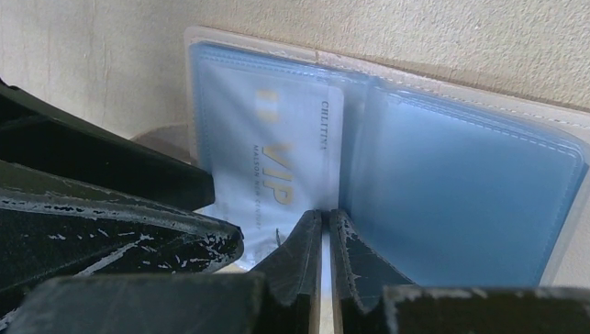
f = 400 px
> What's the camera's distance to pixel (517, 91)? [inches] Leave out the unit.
4.1
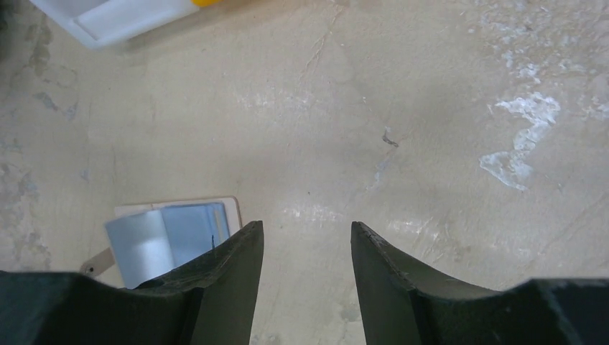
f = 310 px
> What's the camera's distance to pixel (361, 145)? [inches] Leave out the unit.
9.2
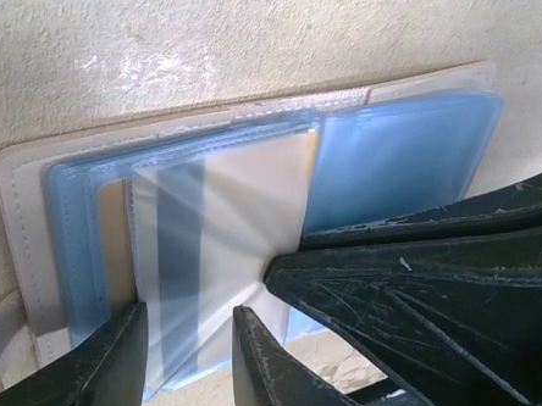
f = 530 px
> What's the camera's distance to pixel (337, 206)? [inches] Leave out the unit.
6.9
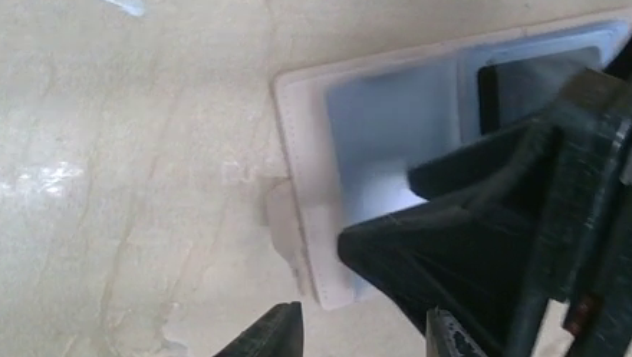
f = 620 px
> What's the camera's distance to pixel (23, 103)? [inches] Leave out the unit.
8.7
